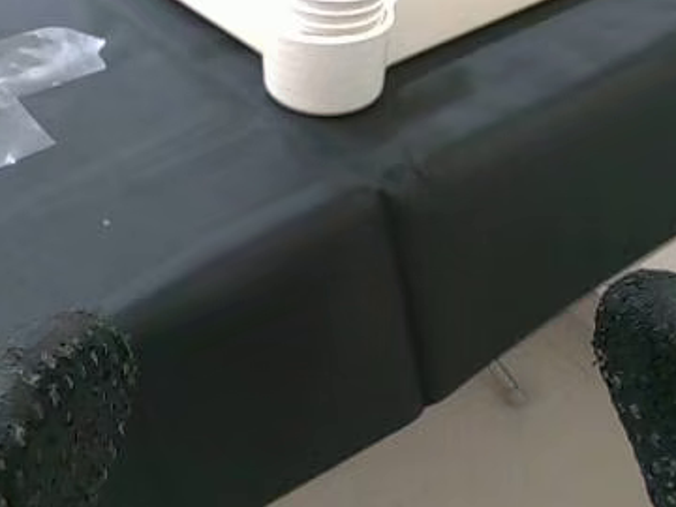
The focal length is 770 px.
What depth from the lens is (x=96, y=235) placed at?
0.264 metres

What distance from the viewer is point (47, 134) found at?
310 millimetres

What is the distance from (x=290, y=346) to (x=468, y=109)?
0.131 metres

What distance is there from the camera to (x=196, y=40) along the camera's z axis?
14.97 inches

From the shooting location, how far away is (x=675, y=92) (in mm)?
354

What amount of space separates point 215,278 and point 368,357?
0.073m

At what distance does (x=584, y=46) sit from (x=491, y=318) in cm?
13.9

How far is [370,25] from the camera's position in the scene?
0.304 metres

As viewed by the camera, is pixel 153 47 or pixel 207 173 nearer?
pixel 207 173

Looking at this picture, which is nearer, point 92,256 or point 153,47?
point 92,256

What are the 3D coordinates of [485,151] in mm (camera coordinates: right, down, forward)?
(59, -41, 311)

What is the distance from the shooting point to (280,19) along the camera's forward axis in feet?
1.018

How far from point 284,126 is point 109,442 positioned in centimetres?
23.8

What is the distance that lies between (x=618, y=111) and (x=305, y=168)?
142 mm

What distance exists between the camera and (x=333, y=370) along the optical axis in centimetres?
28.3

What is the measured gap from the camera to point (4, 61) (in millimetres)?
355

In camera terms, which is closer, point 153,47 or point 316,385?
point 316,385

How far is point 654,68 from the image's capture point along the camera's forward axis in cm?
35.5

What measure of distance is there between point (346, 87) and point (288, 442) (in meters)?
0.143

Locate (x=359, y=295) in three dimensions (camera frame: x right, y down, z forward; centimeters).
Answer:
(0.8, 1.5, 28.0)

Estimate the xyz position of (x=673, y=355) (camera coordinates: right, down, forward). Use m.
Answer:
(0.037, 0.011, 0.086)
